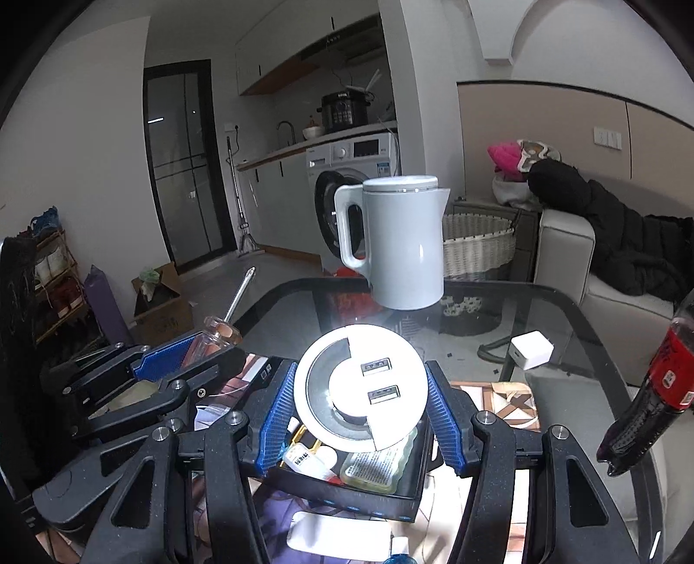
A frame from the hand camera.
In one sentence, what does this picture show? A robot gripper holds a round white object with two USB-style ports above a cluttered glass table in a home.
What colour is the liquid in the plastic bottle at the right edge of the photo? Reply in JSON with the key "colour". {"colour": "black"}
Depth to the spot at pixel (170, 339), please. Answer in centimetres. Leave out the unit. 124.6
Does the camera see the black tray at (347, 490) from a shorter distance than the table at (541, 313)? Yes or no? Yes.
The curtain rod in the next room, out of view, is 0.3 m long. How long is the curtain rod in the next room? 0.3 m
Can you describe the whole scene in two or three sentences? A black and blue gripper reaches over a dark glass table that holds an electric kettle, a small white block and an open container of small items. Behind the table are a kitchen counter with a front-loading washing machine, a dark-framed glass door and a woven basket. A pale sofa with a black puffy jacket on it stands to the right, and a shoe rack is on the left.
